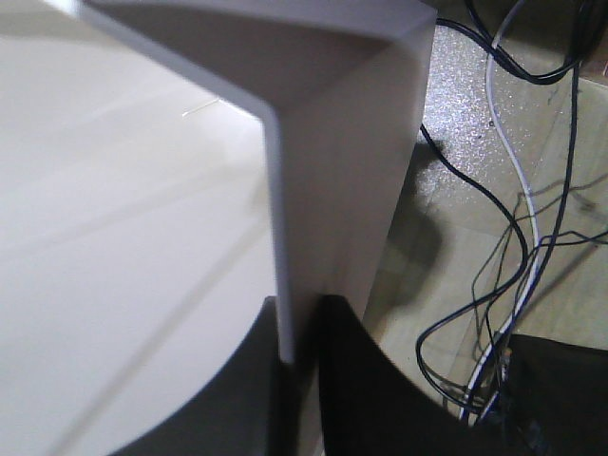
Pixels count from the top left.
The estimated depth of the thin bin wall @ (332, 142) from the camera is 0.12m.
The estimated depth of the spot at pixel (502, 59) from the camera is 0.64m.
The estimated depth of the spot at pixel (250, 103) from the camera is 0.08m.
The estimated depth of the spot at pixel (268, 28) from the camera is 0.13m.
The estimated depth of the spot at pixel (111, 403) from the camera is 0.24m.
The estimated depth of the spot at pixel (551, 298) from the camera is 0.69m.
